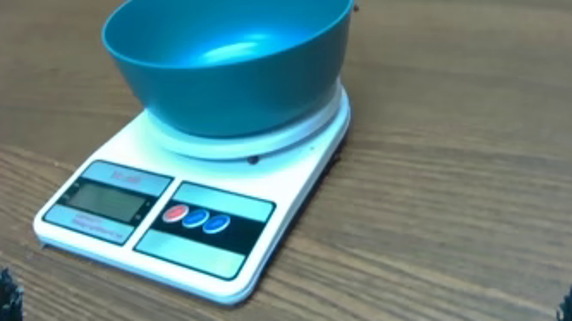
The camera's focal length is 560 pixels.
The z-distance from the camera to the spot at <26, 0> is 30 inches.
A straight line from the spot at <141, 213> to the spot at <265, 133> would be 4 inches long.
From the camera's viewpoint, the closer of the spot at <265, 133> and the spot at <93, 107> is the spot at <265, 133>.
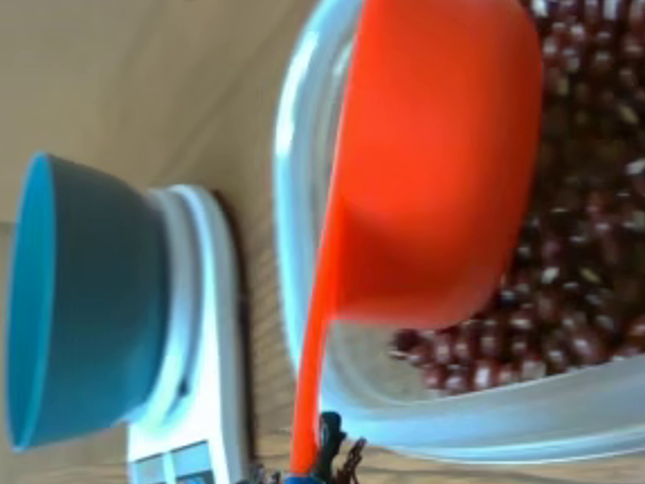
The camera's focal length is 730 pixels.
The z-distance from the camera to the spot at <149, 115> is 24 inches.
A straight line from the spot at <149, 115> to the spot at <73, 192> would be 10 inches long.
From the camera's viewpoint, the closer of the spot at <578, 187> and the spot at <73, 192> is the spot at <578, 187>.
